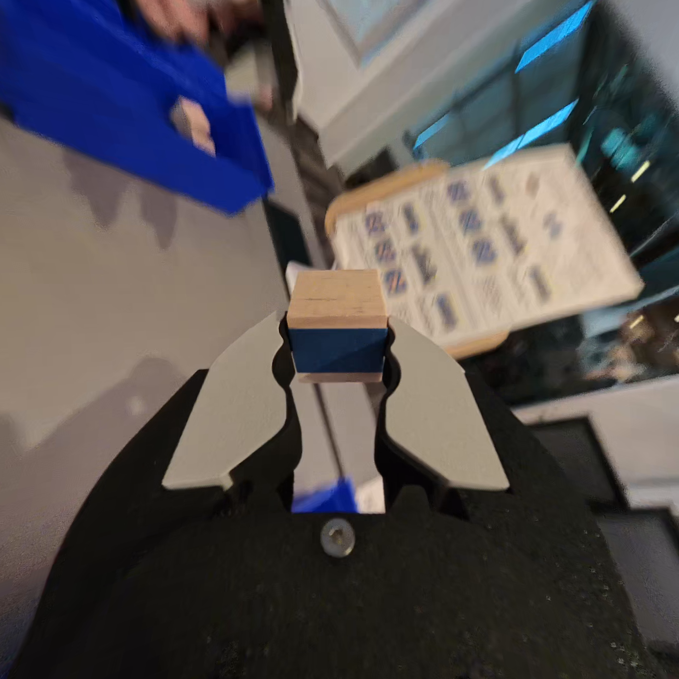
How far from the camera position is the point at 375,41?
8.622 ft

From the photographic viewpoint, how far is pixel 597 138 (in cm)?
376.9

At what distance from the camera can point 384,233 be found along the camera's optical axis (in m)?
0.493

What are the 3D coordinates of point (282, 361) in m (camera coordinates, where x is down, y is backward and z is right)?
(0.008, -0.098, -0.020)

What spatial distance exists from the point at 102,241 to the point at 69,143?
11.8cm

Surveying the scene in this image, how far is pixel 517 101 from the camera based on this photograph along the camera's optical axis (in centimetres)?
377.3

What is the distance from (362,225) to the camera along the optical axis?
0.505m

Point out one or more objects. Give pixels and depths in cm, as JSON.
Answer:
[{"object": "wooden cube", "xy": [337, 323], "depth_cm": 11.0}, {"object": "wooden board", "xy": [480, 345], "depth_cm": 43.4}]

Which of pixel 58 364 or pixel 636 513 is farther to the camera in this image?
pixel 636 513

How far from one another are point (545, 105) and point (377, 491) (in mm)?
5656

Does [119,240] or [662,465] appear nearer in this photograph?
[119,240]

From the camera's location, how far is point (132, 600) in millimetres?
41

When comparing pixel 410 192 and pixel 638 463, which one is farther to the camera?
pixel 638 463

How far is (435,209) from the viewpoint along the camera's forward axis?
1.570ft

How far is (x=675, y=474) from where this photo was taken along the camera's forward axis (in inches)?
109.57

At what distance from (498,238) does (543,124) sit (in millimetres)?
5652

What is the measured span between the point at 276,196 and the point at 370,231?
0.966 feet

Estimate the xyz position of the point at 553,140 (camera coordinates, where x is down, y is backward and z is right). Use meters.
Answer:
(-3.261, -4.669, 3.516)
